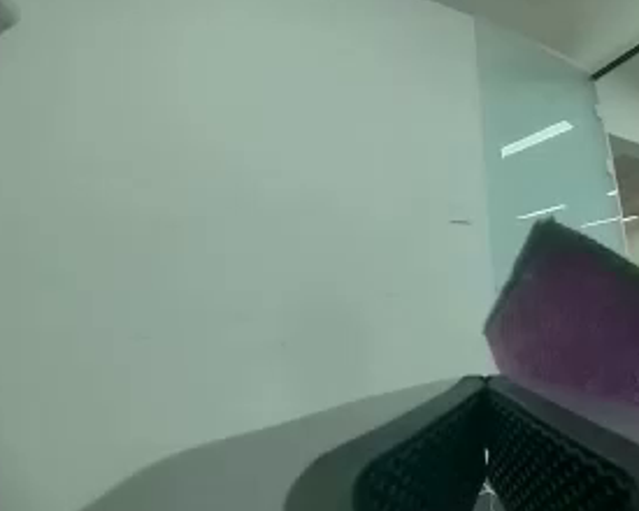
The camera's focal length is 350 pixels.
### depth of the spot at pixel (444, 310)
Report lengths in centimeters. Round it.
120 centimeters

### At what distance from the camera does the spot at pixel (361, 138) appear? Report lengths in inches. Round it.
50 inches

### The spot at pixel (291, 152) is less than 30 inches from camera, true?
no

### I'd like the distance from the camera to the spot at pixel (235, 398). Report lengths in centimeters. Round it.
111 centimeters

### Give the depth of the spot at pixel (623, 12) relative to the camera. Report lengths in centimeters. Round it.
117 centimeters

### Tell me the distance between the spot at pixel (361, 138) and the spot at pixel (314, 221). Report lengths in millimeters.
354 millimeters

